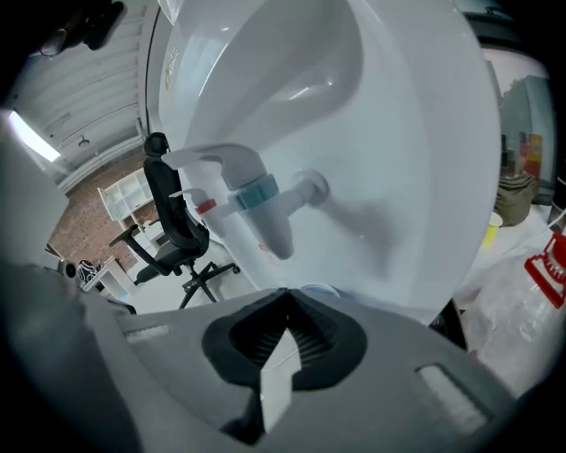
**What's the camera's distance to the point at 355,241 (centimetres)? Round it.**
9 cm.

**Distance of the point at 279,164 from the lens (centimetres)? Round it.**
10 cm.

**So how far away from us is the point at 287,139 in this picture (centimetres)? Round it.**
8 cm.

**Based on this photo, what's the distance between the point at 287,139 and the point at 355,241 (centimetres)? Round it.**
9 cm.

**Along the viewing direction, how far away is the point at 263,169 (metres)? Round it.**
0.06 m.

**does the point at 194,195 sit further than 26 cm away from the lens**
Nope.

